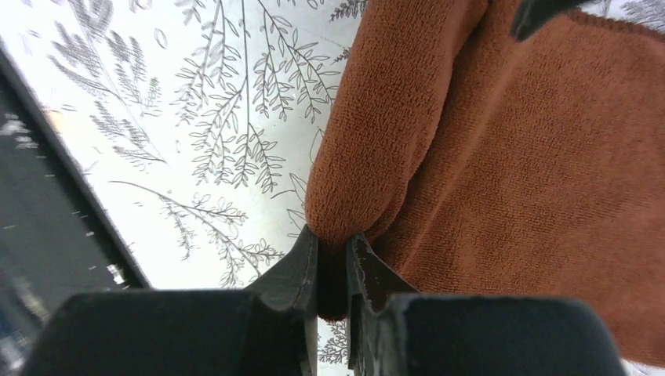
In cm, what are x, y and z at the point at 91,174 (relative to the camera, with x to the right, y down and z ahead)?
(-11.3, -0.8, 15.6)

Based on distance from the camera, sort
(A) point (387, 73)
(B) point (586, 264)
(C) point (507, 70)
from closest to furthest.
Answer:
(A) point (387, 73) → (C) point (507, 70) → (B) point (586, 264)

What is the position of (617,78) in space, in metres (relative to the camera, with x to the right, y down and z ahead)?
(0.127, -0.051, 0.152)

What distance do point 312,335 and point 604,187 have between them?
0.512 ft

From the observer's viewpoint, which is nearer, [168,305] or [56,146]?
[168,305]

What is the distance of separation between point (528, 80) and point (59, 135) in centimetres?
21.2

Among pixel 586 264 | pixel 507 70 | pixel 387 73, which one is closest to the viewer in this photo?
pixel 387 73

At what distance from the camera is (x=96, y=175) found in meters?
0.156

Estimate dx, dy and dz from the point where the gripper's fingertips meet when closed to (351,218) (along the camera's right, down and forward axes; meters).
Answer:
(0.007, -0.008, -0.023)

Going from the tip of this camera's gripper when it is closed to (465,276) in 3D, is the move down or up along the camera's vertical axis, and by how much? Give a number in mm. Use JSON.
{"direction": "down", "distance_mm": 23}

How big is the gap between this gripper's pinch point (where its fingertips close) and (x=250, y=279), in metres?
0.053

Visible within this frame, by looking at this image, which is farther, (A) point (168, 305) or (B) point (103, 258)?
(B) point (103, 258)

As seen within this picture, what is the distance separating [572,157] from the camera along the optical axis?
15.7 cm

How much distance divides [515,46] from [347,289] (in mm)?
122

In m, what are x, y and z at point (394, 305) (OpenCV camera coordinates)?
(0.007, 0.013, 0.039)

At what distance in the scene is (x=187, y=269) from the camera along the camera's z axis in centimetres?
16.6

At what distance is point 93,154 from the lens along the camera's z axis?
0.506 ft

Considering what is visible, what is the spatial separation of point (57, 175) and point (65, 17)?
6.9 cm

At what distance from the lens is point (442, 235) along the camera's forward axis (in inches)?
6.19

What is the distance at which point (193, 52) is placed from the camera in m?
0.150

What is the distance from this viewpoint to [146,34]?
14.7 cm

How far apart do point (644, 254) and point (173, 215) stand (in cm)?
23.1

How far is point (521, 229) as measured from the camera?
15.9 cm

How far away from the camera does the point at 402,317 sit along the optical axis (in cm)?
3.7

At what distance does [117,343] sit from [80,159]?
6.26 inches

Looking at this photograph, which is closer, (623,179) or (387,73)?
(387,73)

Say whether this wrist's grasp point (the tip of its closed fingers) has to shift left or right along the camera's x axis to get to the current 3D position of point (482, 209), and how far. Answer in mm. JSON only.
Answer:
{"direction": "right", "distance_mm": 69}
